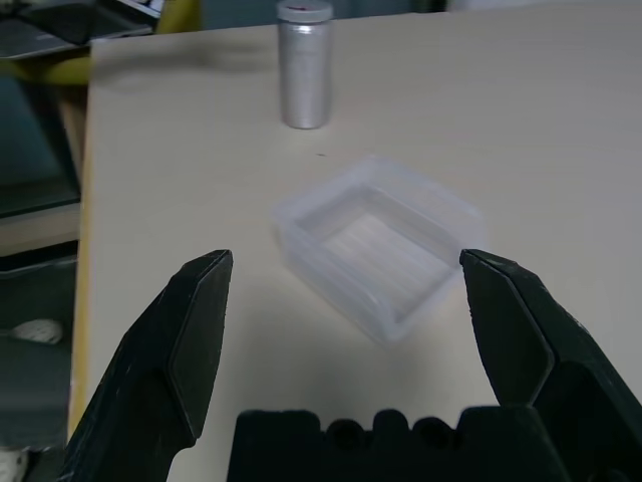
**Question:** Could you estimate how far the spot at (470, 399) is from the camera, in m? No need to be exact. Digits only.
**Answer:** 0.21

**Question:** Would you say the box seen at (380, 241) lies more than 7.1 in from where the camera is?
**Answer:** yes

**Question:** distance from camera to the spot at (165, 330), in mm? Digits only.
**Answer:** 83

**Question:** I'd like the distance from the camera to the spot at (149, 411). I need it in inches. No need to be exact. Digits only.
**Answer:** 3

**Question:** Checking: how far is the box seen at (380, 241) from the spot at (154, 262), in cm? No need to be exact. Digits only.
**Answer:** 17

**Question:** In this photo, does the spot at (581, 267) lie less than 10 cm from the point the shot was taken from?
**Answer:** no

